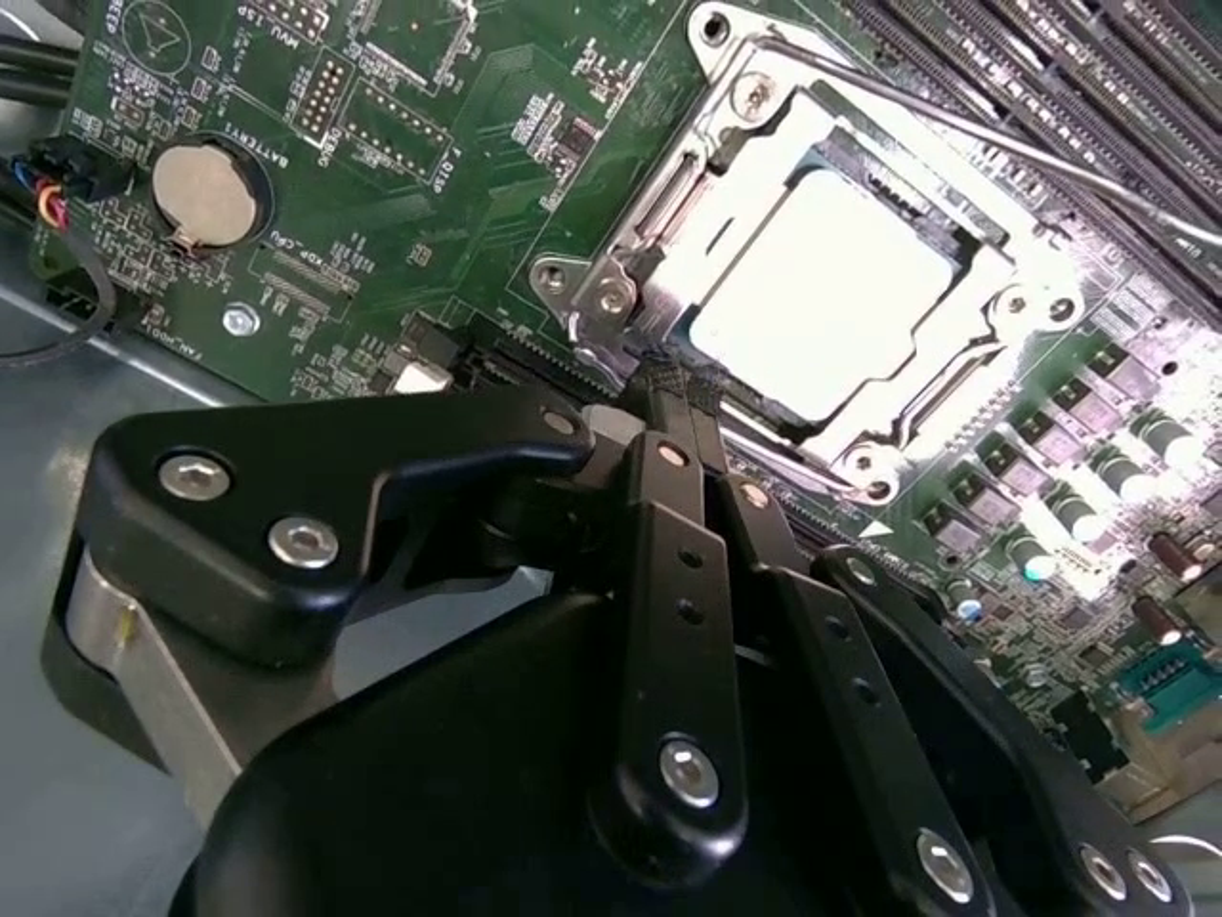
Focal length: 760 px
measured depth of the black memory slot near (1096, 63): 13.5 cm
